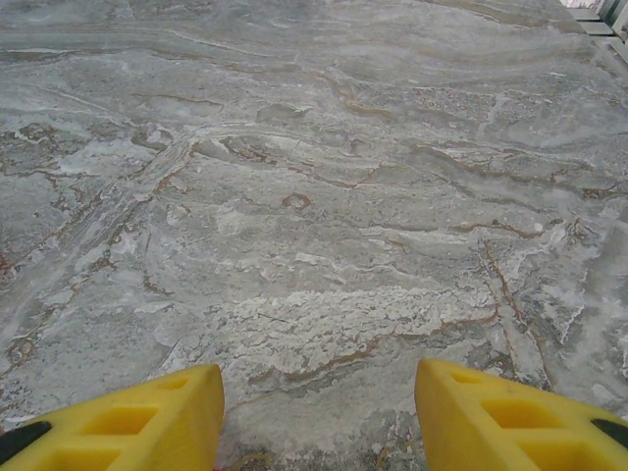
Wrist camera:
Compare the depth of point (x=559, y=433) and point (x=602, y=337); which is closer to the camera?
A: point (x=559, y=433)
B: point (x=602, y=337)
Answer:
A
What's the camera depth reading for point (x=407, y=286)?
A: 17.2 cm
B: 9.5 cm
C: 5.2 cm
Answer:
A
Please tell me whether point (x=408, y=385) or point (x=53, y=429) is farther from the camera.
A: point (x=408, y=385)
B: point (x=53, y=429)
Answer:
A
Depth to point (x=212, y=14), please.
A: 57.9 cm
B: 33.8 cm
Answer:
B
